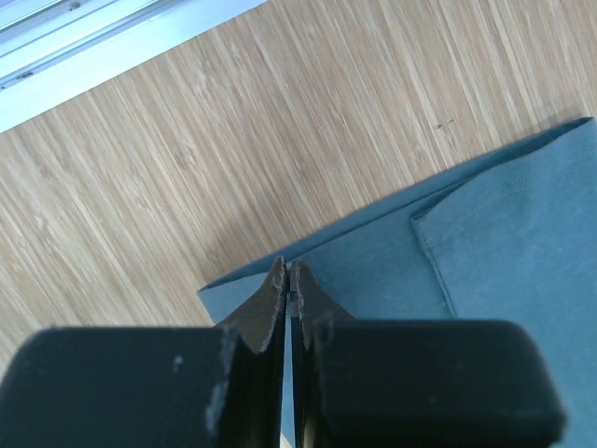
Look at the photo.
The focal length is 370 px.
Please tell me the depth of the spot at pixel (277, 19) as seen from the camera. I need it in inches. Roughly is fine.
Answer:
8 inches
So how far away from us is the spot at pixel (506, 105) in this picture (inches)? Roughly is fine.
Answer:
9 inches
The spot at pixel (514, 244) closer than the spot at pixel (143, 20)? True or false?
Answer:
False
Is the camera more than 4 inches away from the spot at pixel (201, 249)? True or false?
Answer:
True
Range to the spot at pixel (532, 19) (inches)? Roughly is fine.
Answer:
9 inches
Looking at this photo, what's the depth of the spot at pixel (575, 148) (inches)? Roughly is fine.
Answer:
9 inches
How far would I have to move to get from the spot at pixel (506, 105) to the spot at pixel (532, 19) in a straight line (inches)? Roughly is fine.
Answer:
2 inches
